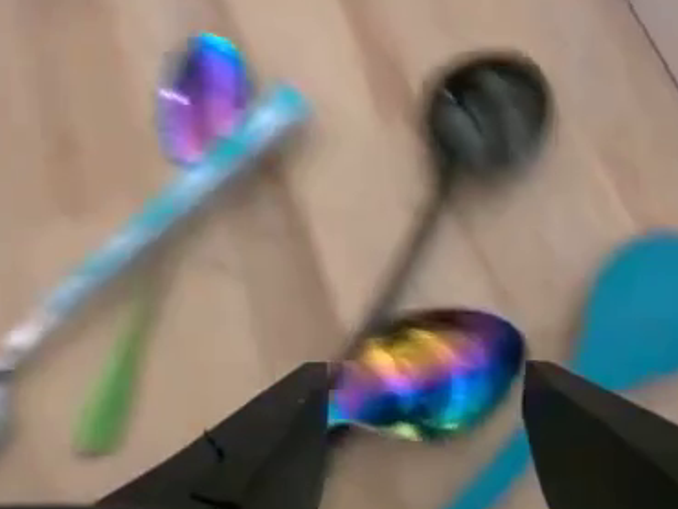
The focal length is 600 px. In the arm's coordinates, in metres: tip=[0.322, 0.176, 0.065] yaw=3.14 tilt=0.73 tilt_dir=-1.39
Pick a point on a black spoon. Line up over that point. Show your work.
Black spoon: at (485, 113)
Where the gripper would land: (440, 425)
Gap right in the picture ≈ 0.020 m
Gap up in the picture ≈ 0.101 m
Picture right, in the arm's axes = (cos(yaw), sin(yaw)) = (cos(3.14), sin(3.14)) = (-1.000, 0.002)
Picture up, in the arm's axes = (-sin(yaw), cos(yaw)) = (-0.002, -1.000)
Move = gap right × picture right + gap up × picture up = 0.020 × (-1.000, 0.002) + 0.101 × (-0.002, -1.000) = (-0.020, -0.101) m
Goal = tip + move = (0.322, 0.176) + (-0.020, -0.101) = (0.302, 0.075) m
Distance to move = √((-0.020)² + (-0.101)²) = 0.103 m
Lined up before moving (within 0.02 m)? 0.103 ≥ 0.02, so no
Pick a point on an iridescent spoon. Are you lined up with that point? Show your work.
Iridescent spoon: at (427, 372)
Where the gripper would land: (440, 425)
Gap right in the picture ≈ -0.003 m
Gap up in the picture ≈ 0.015 m
Picture right, in the arm's axes = (cos(yaw), sin(yaw)) = (cos(3.14), sin(3.14)) = (-1.000, 0.002)
Picture up, in the arm's axes = (-sin(yaw), cos(yaw)) = (-0.002, -1.000)
Move = gap right × picture right + gap up × picture up = -0.003 × (-1.000, 0.002) + 0.015 × (-0.002, -1.000) = (0.003, -0.015) m
Goal = tip + move = (0.322, 0.176) + (0.003, -0.015) = (0.325, 0.161) m
Distance to move = √(0.003² + (-0.015)²) = 0.015 m
Lined up (within 0.02 m)? 0.015 < 0.02, so yes
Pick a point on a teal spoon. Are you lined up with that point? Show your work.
Teal spoon: at (655, 309)
Where the gripper would land: (440, 425)
Gap right in the picture ≈ 0.065 m
Gap up in the picture ≈ 0.034 m
Picture right, in the arm's axes = (cos(yaw), sin(yaw)) = (cos(3.14), sin(3.14)) = (-1.000, 0.002)
Picture up, in the arm's axes = (-sin(yaw), cos(yaw)) = (-0.002, -1.000)
Move = gap right × picture right + gap up × picture up = 0.065 × (-1.000, 0.002) + 0.034 × (-0.002, -1.000) = (-0.065, -0.034) m
Goal = tip + move = (0.322, 0.176) + (-0.065, -0.034) = (0.257, 0.142) m
Distance to move = √((-0.065)² + (-0.034)²) = 0.073 m
Lined up (within 0.02 m)? 0.073 ≥ 0.02, so no
